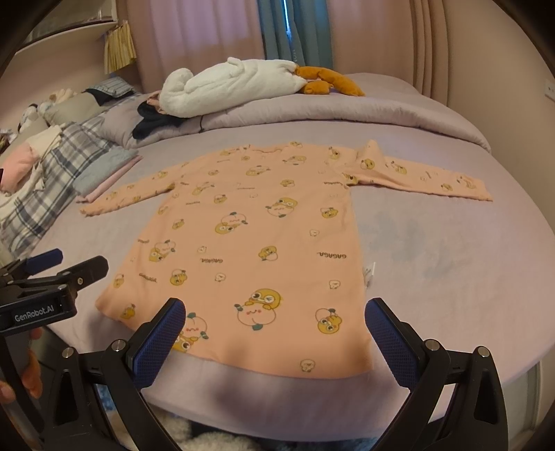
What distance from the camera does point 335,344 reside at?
6.77 inches

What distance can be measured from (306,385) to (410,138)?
61.2 cm

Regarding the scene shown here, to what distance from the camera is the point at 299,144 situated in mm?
452

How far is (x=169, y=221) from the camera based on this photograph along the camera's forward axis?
325mm

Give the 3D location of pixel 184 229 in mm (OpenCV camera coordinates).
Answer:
(-140, -16, 305)

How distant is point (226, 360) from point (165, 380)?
7.1 centimetres

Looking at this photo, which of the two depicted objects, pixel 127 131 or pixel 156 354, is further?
pixel 127 131

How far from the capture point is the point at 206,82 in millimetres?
530

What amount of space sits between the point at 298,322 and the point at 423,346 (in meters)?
0.14

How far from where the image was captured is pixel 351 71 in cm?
95.5

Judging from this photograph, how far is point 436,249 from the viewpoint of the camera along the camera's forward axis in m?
0.22

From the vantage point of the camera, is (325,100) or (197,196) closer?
(197,196)

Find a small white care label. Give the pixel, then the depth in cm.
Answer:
[369, 271], 21.2 cm

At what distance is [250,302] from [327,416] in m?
0.13

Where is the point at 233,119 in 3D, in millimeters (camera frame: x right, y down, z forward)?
(-147, -404, 626)

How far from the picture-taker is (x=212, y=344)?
0.597 feet

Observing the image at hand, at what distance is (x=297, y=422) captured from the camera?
128 mm

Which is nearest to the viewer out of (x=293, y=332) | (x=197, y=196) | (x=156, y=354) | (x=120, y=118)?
(x=156, y=354)
